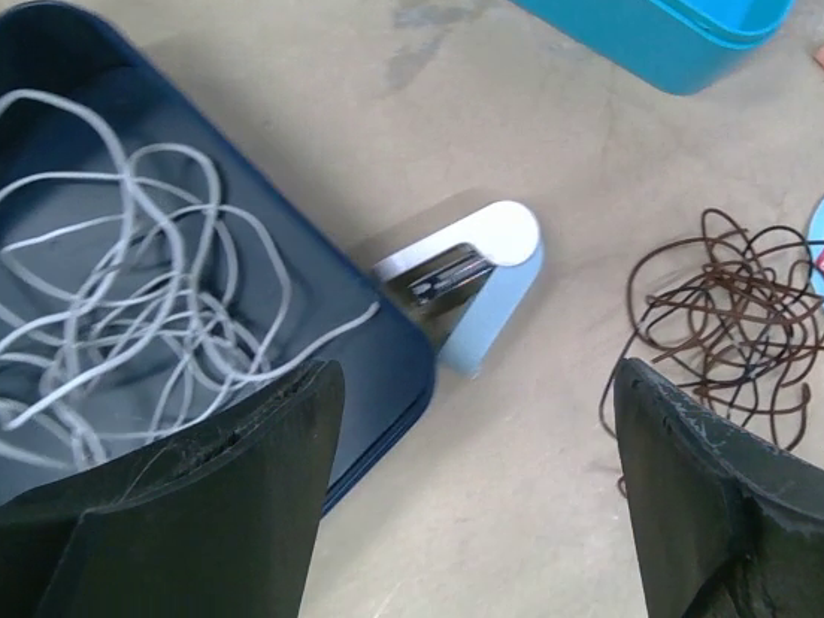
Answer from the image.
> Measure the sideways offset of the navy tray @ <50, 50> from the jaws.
Left 153mm.
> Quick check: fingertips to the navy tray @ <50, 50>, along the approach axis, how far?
124mm.
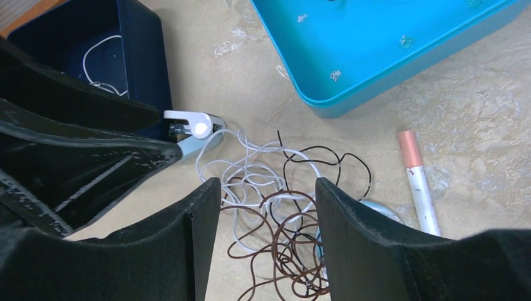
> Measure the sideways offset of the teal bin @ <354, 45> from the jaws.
Right 78mm.
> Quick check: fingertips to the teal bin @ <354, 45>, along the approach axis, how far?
149mm.
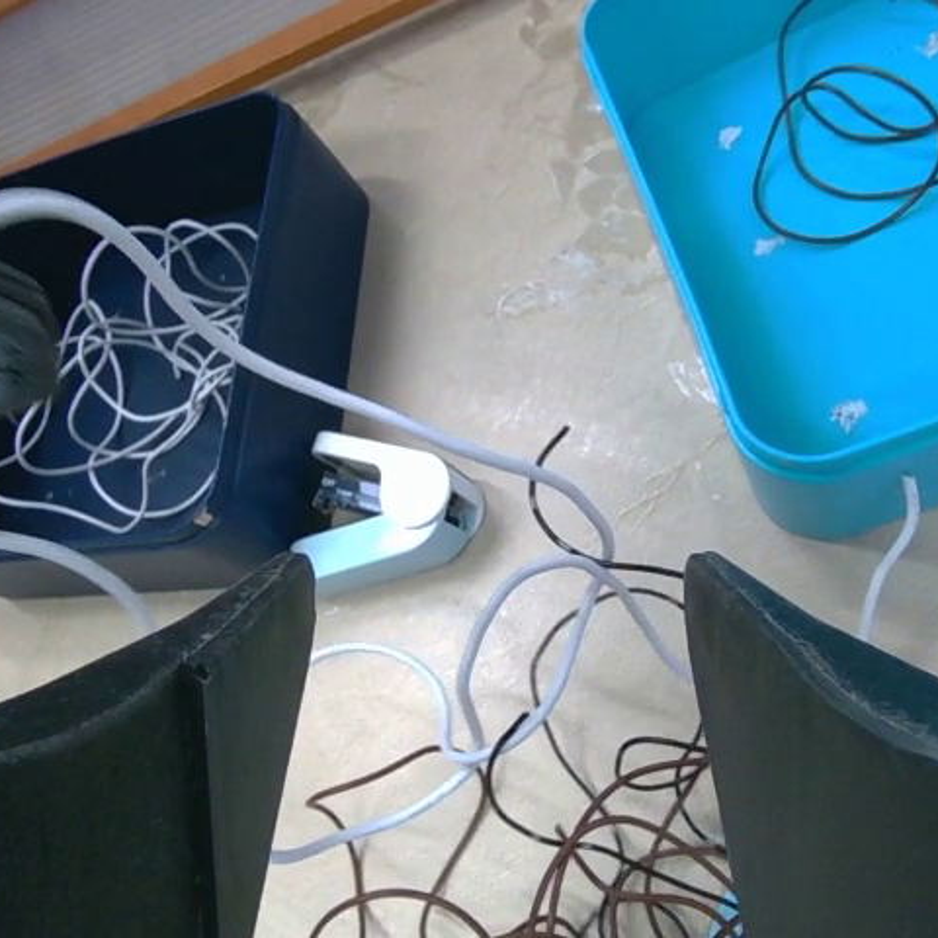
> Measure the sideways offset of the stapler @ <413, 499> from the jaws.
Left 28mm.
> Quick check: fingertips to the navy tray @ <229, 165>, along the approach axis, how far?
258mm.
